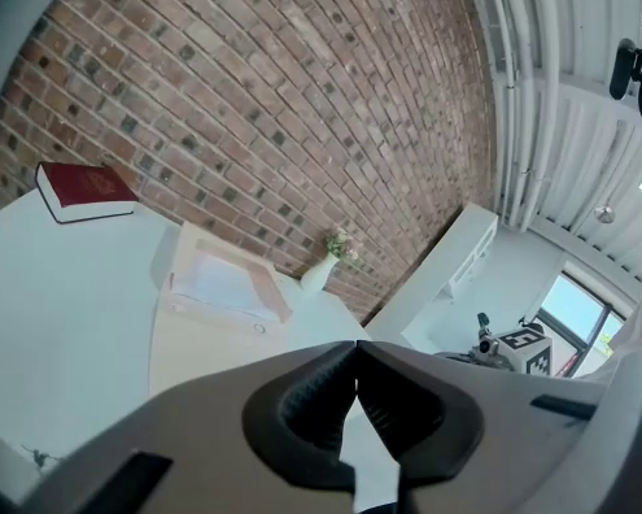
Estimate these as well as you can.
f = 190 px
What distance is point (479, 229) from the camera at? -> approx. 1.255 meters
Camera-to-point (208, 295) range? -> approx. 0.464 meters
If you measured from the camera, how much farther would point (468, 305) be than point (464, 87)? -> approx. 1.356 meters
